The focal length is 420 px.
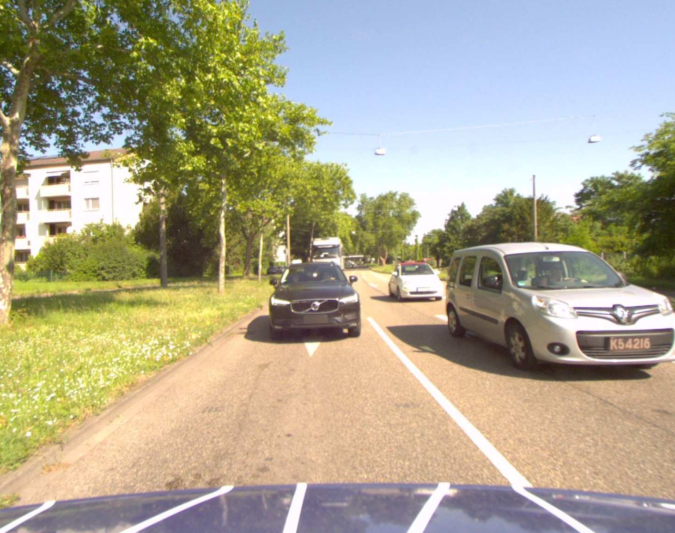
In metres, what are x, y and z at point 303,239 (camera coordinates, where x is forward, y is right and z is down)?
(56.81, -4.79, -3.55)

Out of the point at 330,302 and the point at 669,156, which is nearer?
the point at 330,302

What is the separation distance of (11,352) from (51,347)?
70 centimetres

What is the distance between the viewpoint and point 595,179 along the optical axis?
60.4 m

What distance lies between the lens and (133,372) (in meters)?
5.57

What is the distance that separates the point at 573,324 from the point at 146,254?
38.5 m

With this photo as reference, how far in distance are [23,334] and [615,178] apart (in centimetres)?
6756

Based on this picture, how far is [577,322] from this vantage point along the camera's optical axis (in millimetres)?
5591

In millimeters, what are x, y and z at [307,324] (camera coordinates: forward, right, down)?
(8351, -639, 1173)

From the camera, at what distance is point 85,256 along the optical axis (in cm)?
3155

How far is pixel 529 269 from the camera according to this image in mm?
6940

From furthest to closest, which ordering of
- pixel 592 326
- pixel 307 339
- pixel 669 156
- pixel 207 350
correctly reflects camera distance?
1. pixel 669 156
2. pixel 307 339
3. pixel 207 350
4. pixel 592 326

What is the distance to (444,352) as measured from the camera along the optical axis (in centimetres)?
781

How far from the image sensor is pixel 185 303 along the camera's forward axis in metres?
16.1

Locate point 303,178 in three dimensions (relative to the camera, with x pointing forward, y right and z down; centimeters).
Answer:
(3457, -293, -718)

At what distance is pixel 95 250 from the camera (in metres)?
33.0

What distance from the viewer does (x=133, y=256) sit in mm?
35787

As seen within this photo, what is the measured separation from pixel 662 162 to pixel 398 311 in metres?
15.9

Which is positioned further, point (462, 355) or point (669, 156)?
point (669, 156)

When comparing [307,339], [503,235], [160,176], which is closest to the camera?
[307,339]

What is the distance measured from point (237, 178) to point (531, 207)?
142 ft

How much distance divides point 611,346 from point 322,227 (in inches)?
2088

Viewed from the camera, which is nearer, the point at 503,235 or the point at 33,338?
the point at 33,338
